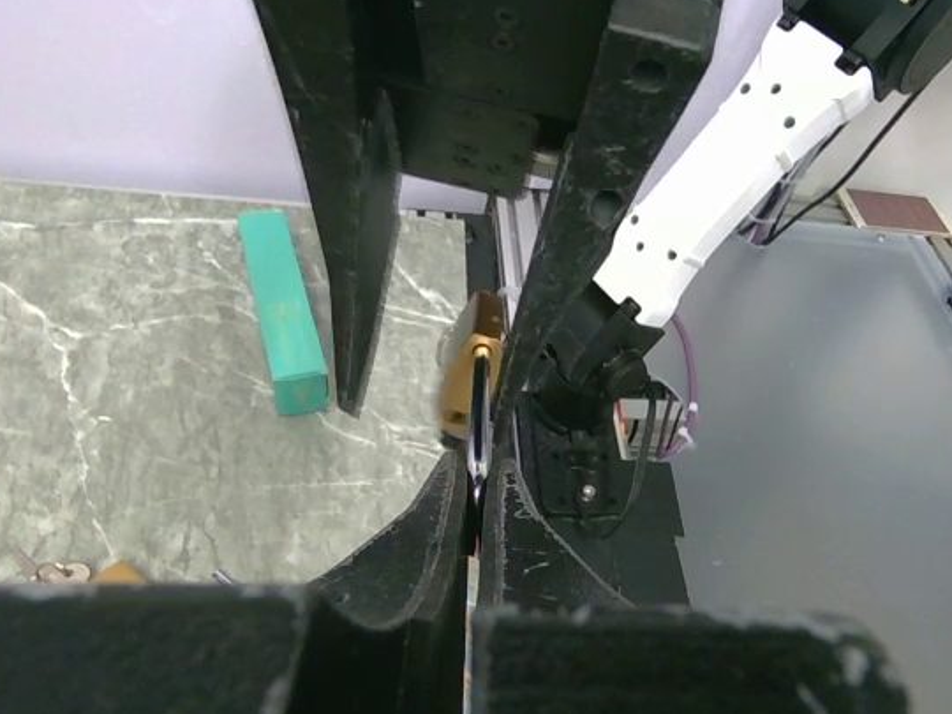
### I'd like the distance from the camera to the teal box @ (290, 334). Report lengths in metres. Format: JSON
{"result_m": 0.528}

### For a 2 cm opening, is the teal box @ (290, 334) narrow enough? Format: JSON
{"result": false}

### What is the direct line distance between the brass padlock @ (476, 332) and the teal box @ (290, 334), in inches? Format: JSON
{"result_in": 15.4}

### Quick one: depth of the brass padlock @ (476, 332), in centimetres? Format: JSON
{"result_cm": 17.3}

